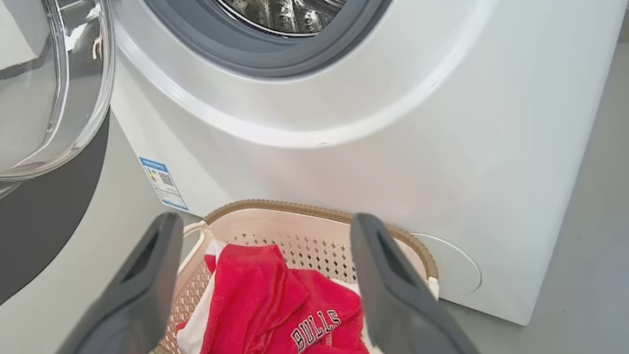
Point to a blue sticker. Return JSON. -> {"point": [162, 180]}
